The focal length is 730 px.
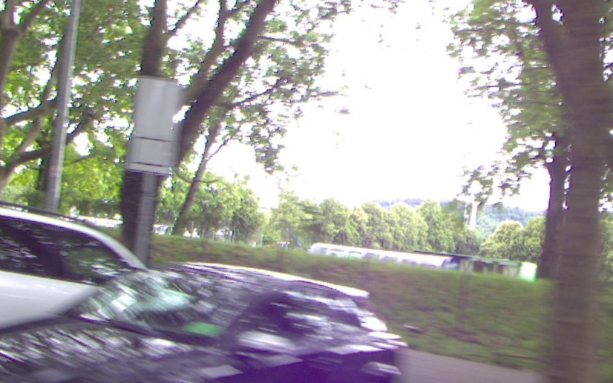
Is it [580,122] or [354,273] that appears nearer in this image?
[580,122]

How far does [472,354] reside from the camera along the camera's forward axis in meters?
13.2

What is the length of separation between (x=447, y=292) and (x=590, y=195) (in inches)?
527

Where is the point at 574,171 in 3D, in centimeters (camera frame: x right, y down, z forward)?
(239, -17, 642)

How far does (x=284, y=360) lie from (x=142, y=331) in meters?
0.97

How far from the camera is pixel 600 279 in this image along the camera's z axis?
6314 millimetres

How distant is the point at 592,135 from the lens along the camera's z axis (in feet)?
20.9

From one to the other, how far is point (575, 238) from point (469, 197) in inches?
1079

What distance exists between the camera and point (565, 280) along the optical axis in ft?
20.9

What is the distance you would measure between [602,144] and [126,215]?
615 inches

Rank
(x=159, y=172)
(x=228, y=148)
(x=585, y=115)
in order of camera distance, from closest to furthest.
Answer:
(x=585, y=115), (x=159, y=172), (x=228, y=148)

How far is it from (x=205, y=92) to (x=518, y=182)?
714 inches

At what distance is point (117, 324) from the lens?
4821 mm

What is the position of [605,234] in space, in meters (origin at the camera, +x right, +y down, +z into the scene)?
(2.66, 0.36, 6.32)

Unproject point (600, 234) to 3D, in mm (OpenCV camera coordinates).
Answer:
(2608, 356, 6314)

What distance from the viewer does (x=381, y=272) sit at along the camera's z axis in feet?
70.8

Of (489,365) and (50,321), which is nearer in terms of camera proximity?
(50,321)

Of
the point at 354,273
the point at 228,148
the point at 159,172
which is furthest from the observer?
the point at 228,148

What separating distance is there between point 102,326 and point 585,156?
425 centimetres

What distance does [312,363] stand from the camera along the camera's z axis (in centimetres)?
523

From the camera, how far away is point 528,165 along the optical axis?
28635 mm

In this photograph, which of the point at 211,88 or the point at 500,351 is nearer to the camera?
the point at 500,351

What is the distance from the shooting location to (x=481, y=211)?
35.1 m
